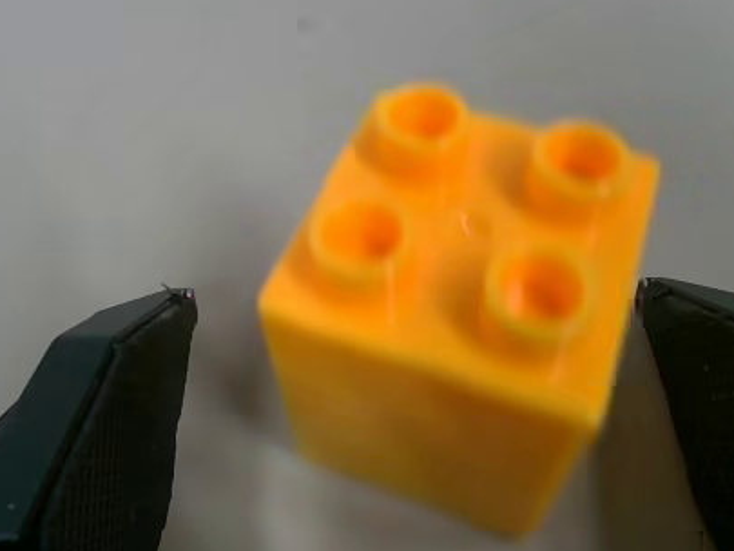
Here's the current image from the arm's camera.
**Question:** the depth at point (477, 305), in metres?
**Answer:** Roughly 0.068 m

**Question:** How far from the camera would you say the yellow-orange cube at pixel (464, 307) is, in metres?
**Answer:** Roughly 0.068 m

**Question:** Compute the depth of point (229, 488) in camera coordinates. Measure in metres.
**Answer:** Roughly 0.091 m

